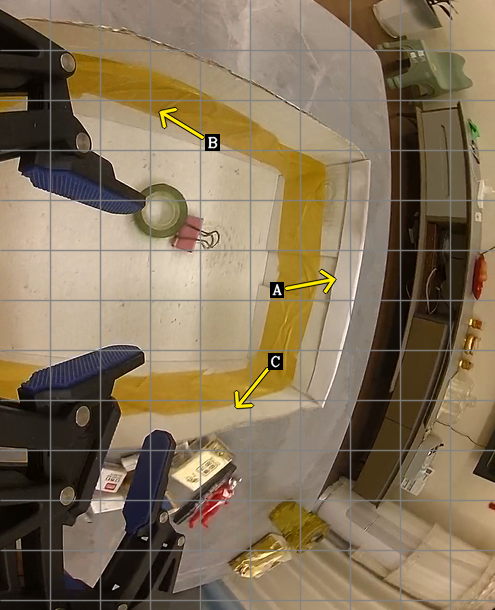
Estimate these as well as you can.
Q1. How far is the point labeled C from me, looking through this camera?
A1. Around 0.221 meters.

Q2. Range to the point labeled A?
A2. About 0.237 meters from the camera.

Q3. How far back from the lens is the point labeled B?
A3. 0.180 meters or so.

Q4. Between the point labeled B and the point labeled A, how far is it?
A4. It comes to 0.197 meters.

